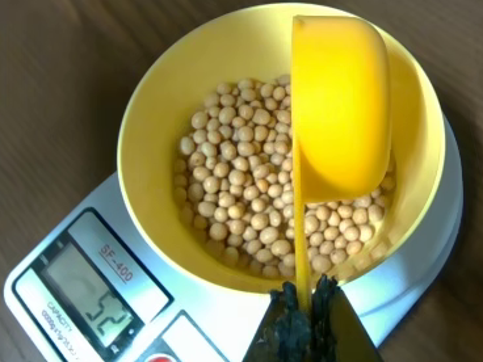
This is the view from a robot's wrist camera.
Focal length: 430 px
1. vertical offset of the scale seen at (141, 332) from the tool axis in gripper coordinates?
Down by 2.9 in.
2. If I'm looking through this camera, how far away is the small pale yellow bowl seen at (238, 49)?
7.3 in.
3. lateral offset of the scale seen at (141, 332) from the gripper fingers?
Left by 2.8 in.
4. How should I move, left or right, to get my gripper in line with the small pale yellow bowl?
Left.
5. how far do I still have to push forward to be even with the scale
2.9 in.
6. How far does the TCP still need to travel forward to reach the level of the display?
3.1 in.
